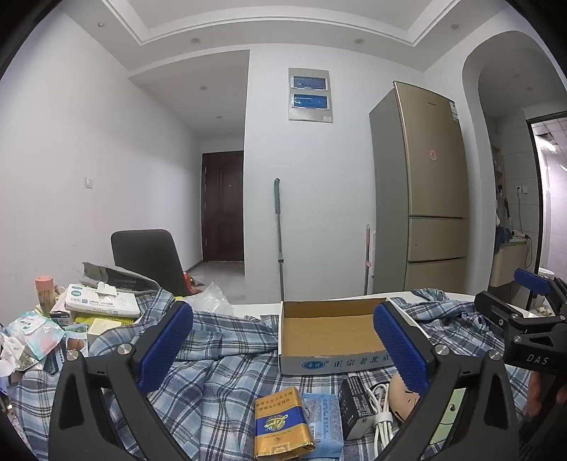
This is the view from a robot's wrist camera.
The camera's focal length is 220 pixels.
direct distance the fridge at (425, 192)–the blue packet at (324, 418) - 1.199 metres
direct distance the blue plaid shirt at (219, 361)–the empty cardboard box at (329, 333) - 0.210 metres
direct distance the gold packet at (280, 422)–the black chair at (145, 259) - 0.928 metres
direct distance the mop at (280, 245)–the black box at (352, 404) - 1.330 metres
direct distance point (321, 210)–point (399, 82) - 1.033 metres
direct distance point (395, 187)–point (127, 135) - 2.423 metres
